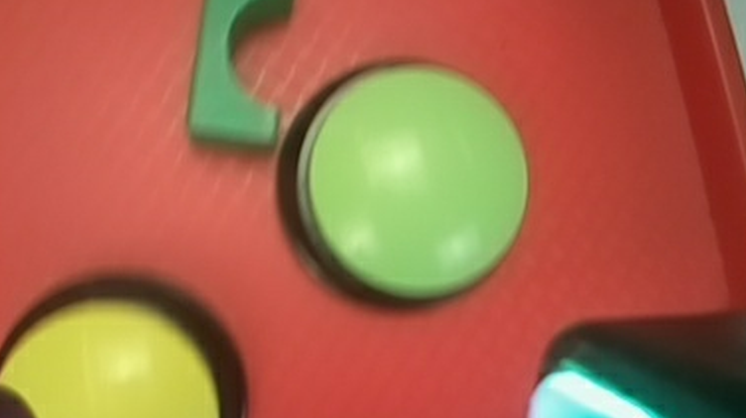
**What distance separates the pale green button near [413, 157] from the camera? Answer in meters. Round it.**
0.21 m.

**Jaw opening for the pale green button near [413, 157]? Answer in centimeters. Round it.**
7 cm.

